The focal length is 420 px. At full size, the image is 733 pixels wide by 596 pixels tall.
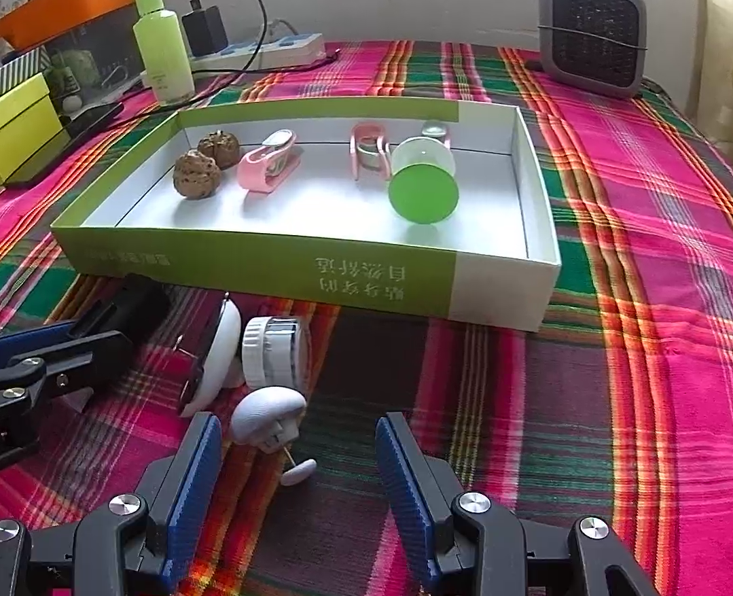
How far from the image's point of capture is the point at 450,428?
0.14 m

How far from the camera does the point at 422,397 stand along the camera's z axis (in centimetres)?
14.4

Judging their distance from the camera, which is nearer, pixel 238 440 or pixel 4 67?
pixel 238 440

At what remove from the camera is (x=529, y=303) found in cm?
14.8

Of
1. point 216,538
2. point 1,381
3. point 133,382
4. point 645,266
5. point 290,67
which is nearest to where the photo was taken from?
point 1,381

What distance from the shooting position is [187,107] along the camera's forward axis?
1.244ft

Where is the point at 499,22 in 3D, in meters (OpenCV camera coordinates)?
(0.222, -0.416, 0.517)

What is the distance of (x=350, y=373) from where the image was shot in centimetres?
15.2

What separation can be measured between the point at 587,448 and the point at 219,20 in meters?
0.60

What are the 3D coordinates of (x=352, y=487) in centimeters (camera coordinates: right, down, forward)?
(-0.3, 5.9, 12.2)

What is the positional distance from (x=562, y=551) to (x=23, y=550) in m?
0.10

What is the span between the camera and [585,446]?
12.5 centimetres

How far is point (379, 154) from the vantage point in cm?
22.9

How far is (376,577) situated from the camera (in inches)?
4.02

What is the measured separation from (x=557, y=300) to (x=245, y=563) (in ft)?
0.52

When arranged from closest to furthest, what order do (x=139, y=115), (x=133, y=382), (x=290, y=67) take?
(x=133, y=382)
(x=139, y=115)
(x=290, y=67)

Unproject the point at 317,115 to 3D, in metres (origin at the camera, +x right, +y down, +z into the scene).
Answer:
(-0.029, -0.122, 0.260)

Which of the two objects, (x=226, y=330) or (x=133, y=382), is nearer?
(x=226, y=330)

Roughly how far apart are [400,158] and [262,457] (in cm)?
15.6

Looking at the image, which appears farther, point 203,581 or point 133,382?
point 133,382

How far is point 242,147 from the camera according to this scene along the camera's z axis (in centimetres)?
28.3

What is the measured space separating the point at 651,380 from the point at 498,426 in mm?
73
